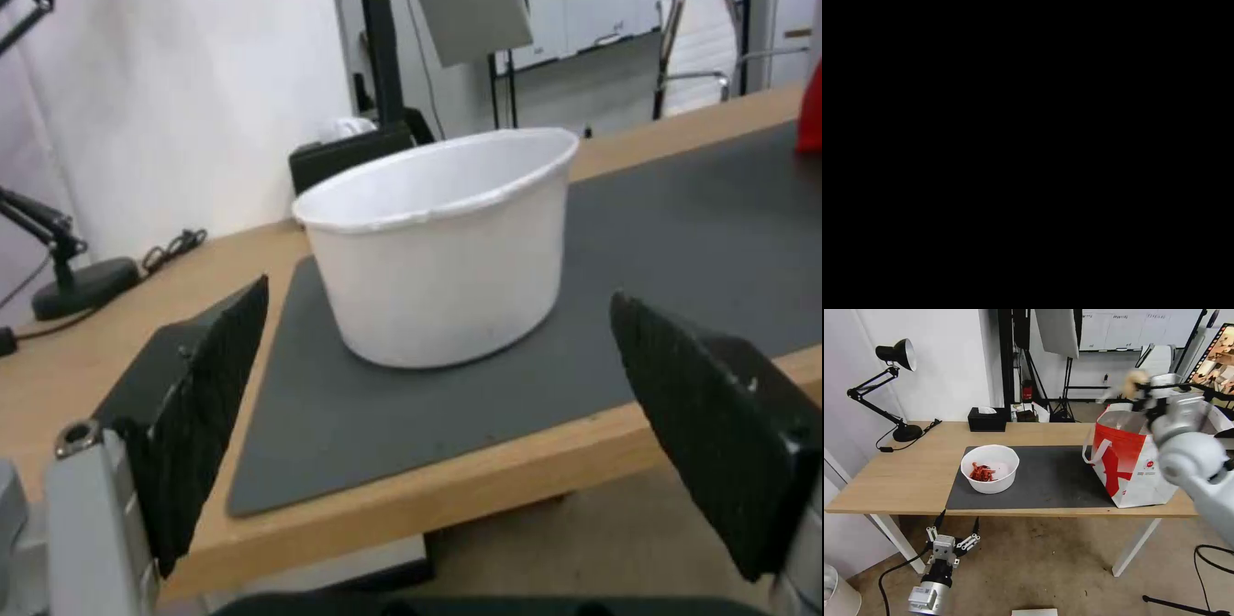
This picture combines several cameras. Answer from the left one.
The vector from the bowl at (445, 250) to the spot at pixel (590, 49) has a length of 118.3 inches.
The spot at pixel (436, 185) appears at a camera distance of 18.5 inches.
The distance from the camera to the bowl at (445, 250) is 11.0 inches.
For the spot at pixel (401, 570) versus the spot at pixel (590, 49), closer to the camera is the spot at pixel (401, 570).
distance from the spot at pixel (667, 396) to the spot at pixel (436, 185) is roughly 15.3 inches
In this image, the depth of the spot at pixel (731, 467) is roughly 3.3 inches.
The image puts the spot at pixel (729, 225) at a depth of 15.7 inches.
